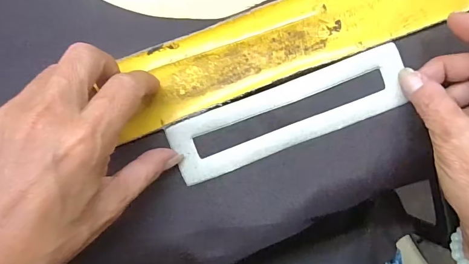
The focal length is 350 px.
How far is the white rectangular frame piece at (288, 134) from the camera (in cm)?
22.6
